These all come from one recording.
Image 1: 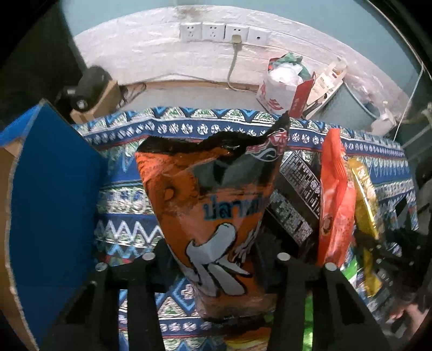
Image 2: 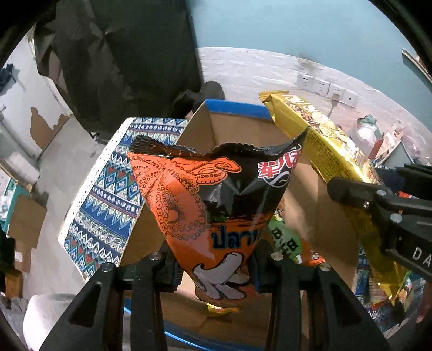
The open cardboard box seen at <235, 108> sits 24 cm from the camera.
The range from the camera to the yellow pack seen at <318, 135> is 10 cm.
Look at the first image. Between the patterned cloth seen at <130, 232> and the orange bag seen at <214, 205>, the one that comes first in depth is the orange bag.
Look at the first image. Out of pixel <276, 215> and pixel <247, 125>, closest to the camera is pixel <276, 215>.
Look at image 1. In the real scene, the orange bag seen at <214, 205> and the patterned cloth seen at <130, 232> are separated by 11 cm, point to point.
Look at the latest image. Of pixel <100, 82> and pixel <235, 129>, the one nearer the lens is pixel <235, 129>.
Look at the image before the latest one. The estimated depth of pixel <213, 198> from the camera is 7 cm.
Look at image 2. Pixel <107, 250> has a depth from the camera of 24 cm.
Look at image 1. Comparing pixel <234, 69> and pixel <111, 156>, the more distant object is pixel <234, 69>.
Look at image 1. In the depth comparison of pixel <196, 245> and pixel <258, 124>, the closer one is pixel <196, 245>.
